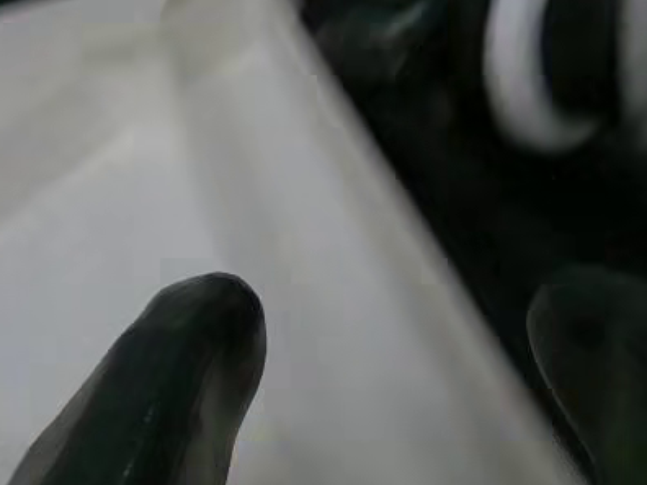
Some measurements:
Give an estimate of the distance between the spot at (554, 360) and the spot at (572, 66). (Unit: mm)
Answer: Estimated: 113 millimetres.
checking depth order, the spot at (572, 66) or the spot at (221, 444) nearer the camera?
Answer: the spot at (221, 444)
Tell me the distance from the camera to the spot at (554, 360). (Unit: mm)
Answer: Somewhere near 95 millimetres.
How far apart, point to point, are the spot at (549, 15) and the spot at (126, 376) (mm)?
Answer: 161 millimetres or so.
distance from camera to the spot at (107, 412) (mm)?
Answer: 64 millimetres or so.
